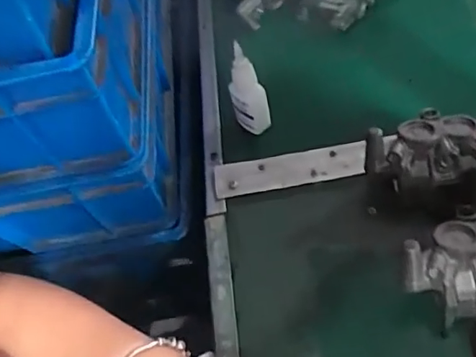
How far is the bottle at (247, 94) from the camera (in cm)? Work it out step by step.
Edge pixels: (234, 40), (259, 135)
True size ≈ 8.9 cm
Size in the image = √((259 - 234)² + (135 - 40)²) = 98 px
Focal length ≈ 500 px
Depth = focal length · true size / size in the image = 500 · 8.9 / 98 = 45.4 cm
